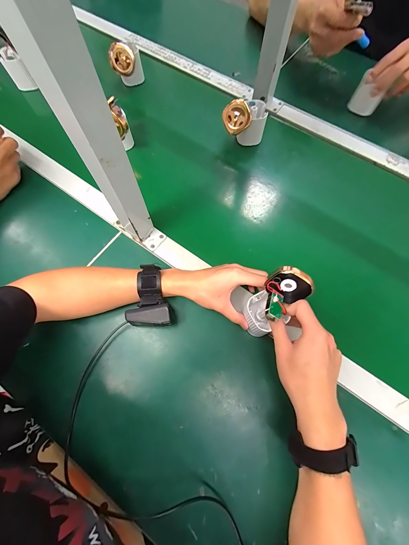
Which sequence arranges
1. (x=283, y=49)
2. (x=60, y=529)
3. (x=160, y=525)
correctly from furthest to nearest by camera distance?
(x=283, y=49) → (x=160, y=525) → (x=60, y=529)

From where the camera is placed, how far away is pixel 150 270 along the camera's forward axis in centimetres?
34.2

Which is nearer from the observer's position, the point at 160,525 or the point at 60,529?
the point at 60,529

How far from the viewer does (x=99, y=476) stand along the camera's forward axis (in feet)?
1.006

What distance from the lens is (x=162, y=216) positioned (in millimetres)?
443

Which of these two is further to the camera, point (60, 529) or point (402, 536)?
point (402, 536)

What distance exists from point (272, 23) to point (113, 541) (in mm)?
768

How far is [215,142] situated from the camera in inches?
22.17

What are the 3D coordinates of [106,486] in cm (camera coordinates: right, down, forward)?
(-12.8, 28.1, 30.2)

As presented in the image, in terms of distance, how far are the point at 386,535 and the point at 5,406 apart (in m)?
0.507

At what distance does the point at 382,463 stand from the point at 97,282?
1.530ft

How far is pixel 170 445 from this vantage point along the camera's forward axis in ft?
1.062

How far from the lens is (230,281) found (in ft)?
1.073

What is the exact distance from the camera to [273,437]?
32.3 cm

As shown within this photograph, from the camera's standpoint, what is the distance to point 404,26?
605mm

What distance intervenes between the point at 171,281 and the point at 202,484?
0.274 metres

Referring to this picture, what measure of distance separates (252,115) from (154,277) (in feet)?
1.277

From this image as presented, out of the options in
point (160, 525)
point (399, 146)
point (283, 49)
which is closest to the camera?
point (160, 525)

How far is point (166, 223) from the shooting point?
444 mm

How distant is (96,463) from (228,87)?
0.804 meters

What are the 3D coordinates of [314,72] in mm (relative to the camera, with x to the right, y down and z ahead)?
(277, -504, 582)

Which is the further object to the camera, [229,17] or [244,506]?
[229,17]

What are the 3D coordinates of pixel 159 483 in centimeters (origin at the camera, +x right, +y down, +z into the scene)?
(-5.9, 27.9, 30.5)
